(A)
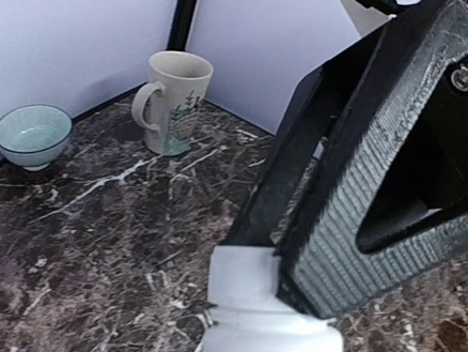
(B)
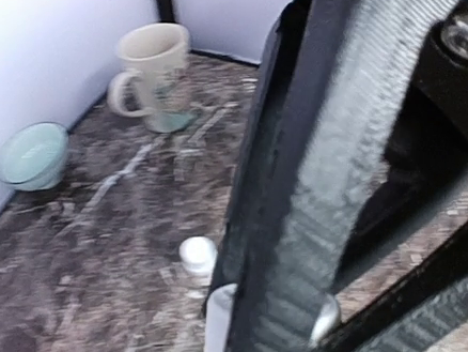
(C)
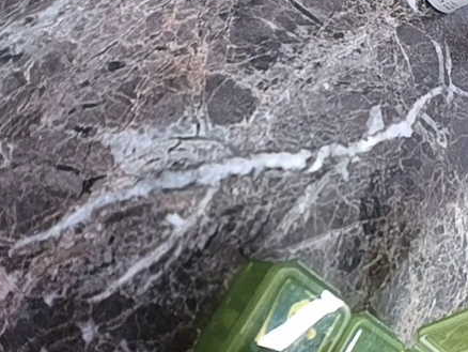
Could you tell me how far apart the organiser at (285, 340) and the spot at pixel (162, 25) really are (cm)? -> 9.5
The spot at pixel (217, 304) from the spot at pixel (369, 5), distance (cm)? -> 13.2
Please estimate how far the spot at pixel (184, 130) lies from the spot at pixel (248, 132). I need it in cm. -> 2.0
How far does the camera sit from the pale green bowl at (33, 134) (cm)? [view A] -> 47.9
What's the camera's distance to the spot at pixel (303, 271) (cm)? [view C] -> 8.8
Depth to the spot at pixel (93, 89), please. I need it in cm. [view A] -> 61.4
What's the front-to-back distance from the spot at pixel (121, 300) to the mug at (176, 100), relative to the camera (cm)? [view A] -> 13.0
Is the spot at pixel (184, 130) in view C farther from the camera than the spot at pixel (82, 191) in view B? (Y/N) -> N
